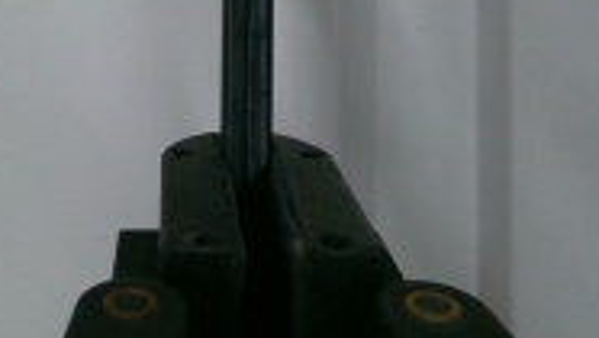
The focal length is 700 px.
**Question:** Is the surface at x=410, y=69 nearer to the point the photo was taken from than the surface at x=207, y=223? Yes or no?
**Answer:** No

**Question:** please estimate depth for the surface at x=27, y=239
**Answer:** Approximately 14.5 centimetres

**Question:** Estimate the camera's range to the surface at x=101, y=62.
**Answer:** Approximately 14.3 centimetres

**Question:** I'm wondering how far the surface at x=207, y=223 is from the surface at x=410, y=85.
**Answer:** Approximately 7.7 centimetres

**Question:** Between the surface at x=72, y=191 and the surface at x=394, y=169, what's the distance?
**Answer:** Approximately 6.7 centimetres

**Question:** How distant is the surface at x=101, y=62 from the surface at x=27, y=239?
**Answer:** Approximately 4.2 centimetres

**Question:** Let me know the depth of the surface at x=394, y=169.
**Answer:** Approximately 14.8 centimetres

